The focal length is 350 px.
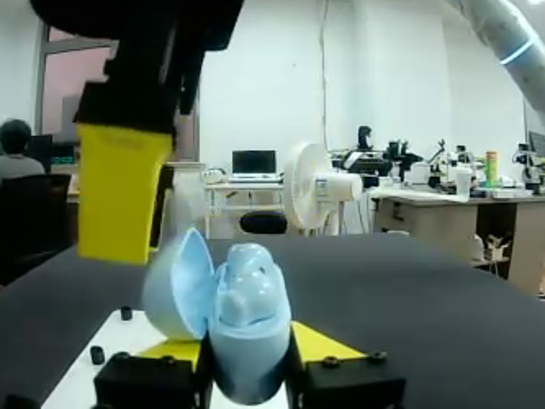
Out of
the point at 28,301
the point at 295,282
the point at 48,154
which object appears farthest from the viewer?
the point at 48,154

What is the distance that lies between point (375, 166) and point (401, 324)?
5.000ft

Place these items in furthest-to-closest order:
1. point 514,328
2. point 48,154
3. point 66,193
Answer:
point 48,154 → point 66,193 → point 514,328

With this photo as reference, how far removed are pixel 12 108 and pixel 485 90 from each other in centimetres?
453.8

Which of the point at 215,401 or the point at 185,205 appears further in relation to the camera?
the point at 185,205

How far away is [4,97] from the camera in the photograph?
7.334 ft

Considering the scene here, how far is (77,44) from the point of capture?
8.737 ft

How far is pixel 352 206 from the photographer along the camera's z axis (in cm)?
250.5

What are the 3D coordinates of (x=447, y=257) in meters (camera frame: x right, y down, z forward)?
(0.300, 0.091, 0.531)

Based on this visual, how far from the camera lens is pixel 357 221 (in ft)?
8.240

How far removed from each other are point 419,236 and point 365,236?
35.01 inches

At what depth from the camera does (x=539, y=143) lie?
8.870ft

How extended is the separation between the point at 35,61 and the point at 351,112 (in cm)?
308.2

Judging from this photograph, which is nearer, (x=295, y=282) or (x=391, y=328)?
(x=391, y=328)

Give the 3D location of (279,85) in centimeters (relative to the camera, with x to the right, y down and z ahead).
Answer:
(6.4, -99.9, 279.1)

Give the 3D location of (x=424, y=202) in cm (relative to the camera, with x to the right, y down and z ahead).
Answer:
(67.0, -0.8, 141.1)

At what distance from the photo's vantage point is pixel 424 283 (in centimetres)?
41.5

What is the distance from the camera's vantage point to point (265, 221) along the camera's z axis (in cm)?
204.8

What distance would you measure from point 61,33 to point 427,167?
3530 mm

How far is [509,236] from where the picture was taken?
153.7cm

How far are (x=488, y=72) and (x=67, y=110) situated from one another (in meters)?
4.181

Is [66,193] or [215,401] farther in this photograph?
[66,193]

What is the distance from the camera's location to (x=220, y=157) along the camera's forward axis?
2.822m
